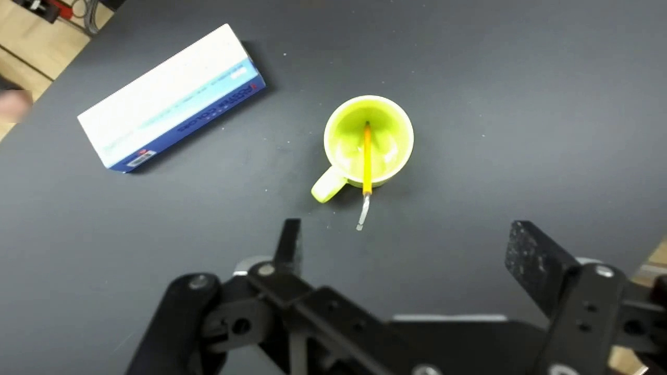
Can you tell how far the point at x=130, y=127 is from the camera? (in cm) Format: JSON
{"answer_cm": 43.6}
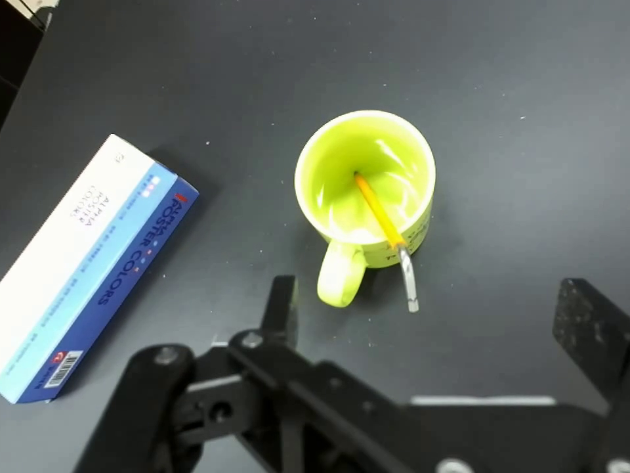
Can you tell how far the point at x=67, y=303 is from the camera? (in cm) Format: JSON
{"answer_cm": 36.4}
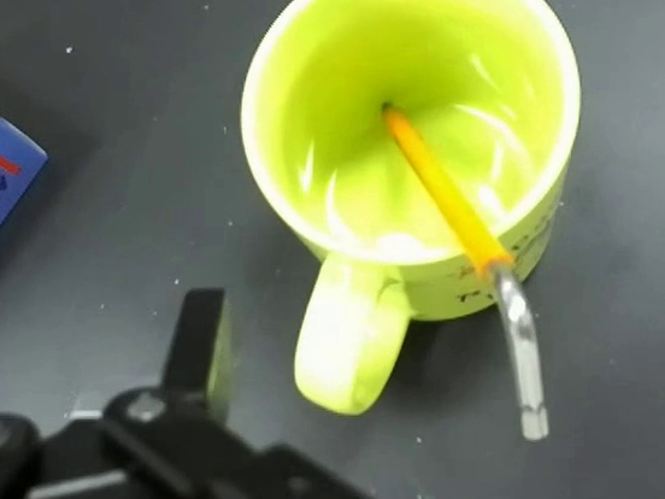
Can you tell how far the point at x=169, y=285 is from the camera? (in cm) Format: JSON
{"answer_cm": 32.0}
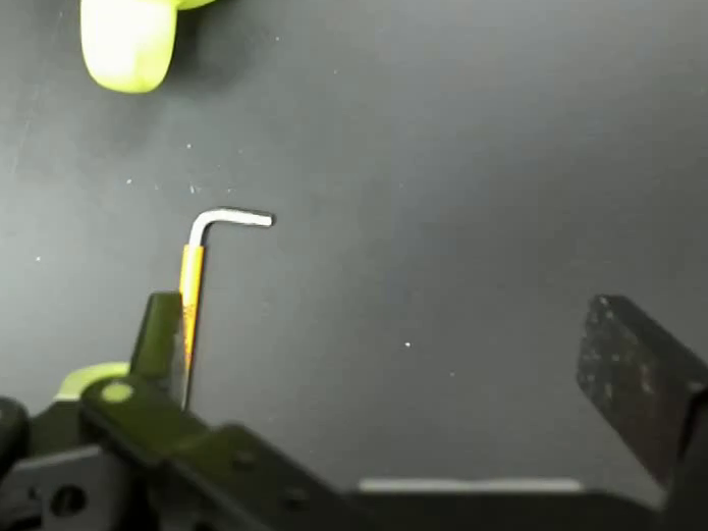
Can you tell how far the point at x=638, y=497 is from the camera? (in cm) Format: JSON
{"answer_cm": 34.0}
